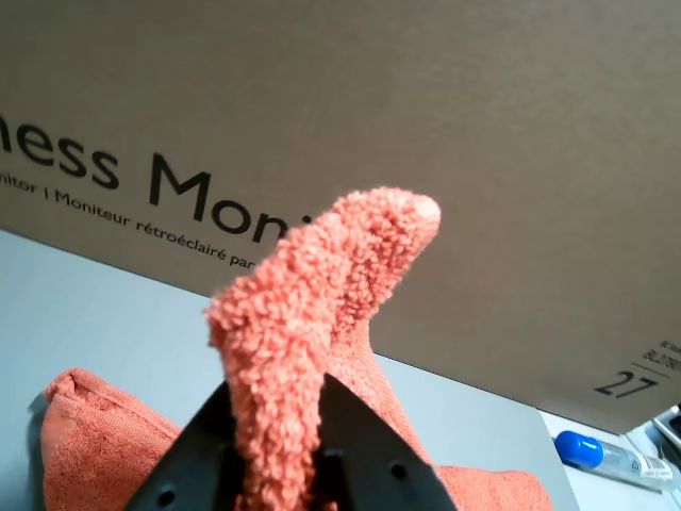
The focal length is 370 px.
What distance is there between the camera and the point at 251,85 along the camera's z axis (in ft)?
0.632

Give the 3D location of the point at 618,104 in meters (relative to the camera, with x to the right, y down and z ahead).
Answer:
(0.154, -0.087, 0.182)

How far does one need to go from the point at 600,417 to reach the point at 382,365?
0.740ft

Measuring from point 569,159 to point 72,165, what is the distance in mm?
291

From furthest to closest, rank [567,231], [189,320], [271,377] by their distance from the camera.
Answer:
[189,320] > [567,231] > [271,377]

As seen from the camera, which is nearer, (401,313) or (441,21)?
(441,21)

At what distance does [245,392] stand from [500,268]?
225mm

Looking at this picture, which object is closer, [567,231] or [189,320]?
[567,231]

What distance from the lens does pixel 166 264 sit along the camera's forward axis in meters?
0.278

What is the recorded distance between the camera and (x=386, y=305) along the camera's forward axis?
0.283m

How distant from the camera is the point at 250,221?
0.806 ft

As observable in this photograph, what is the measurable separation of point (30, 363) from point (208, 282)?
0.119 metres

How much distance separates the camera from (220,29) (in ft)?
0.584

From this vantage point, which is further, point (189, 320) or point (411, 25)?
point (189, 320)

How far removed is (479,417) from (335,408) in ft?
0.888

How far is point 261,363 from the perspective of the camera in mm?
83

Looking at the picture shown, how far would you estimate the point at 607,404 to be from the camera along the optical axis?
338 mm

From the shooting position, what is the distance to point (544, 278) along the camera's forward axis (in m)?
0.254

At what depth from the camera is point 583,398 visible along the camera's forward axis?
336 mm

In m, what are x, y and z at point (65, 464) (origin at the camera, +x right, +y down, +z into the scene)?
(-0.115, 0.087, 0.173)

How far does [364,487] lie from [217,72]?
0.197 m

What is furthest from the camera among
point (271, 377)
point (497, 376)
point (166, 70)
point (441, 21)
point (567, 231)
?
point (497, 376)

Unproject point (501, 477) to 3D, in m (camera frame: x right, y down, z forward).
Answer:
(0.127, 0.132, 0.247)
